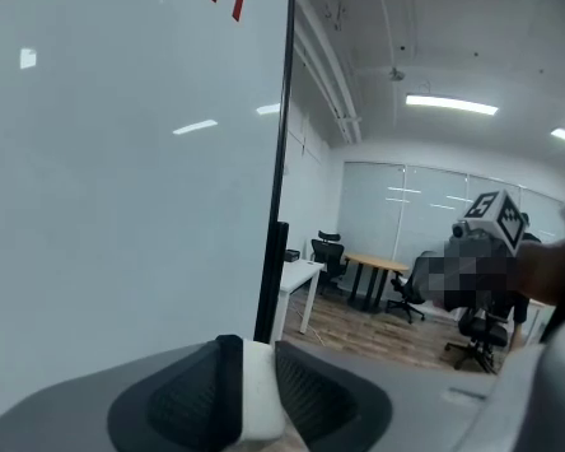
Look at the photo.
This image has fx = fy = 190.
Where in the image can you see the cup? no cup in view
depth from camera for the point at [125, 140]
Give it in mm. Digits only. 87
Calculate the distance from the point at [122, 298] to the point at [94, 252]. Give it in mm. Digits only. 37
